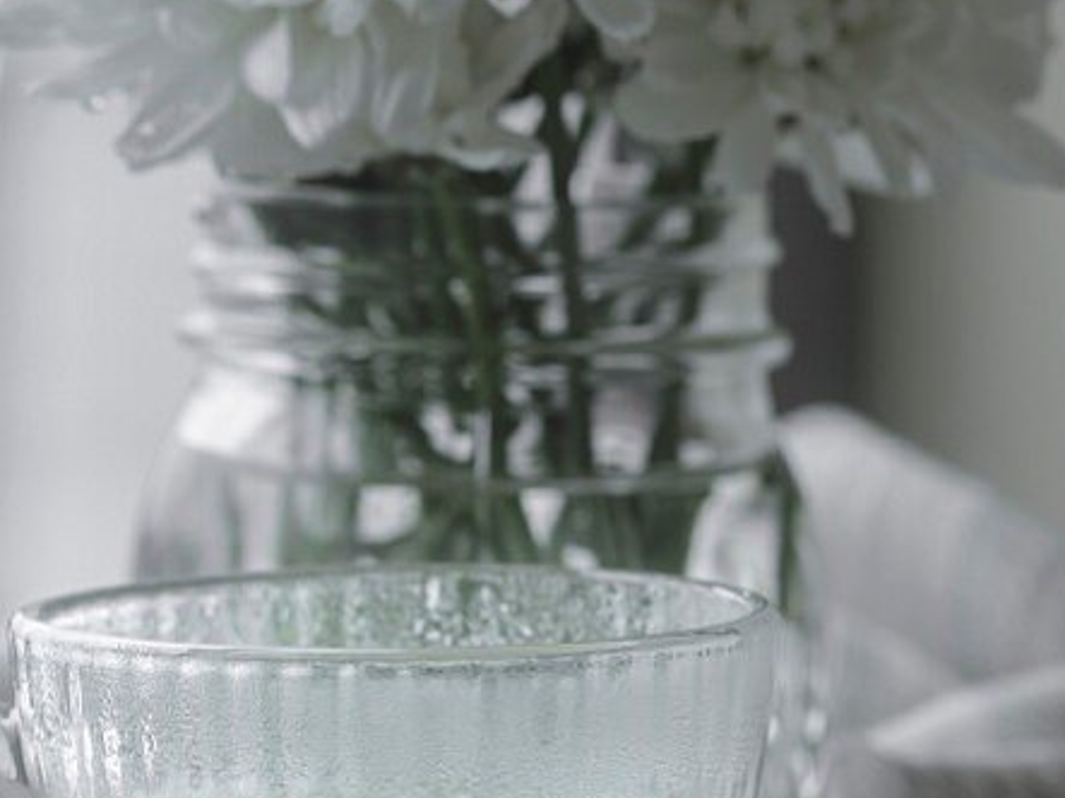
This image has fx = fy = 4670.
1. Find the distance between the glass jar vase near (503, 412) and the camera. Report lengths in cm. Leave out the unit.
65.0
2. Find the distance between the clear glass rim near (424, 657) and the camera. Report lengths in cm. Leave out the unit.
51.5
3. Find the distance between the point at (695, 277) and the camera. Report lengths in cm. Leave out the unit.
66.4
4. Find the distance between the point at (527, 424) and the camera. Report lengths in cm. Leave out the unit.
65.3
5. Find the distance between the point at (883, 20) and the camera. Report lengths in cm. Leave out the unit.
62.0
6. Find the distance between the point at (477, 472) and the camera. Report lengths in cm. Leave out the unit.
65.0
